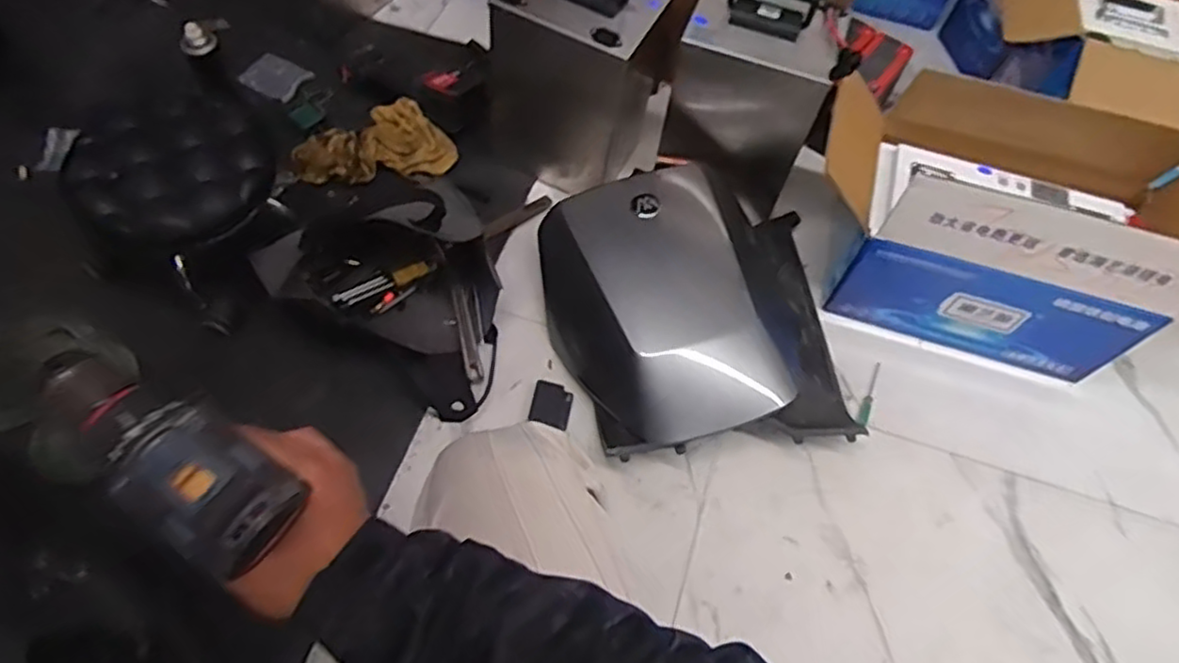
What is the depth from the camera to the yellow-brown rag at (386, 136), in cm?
124.4
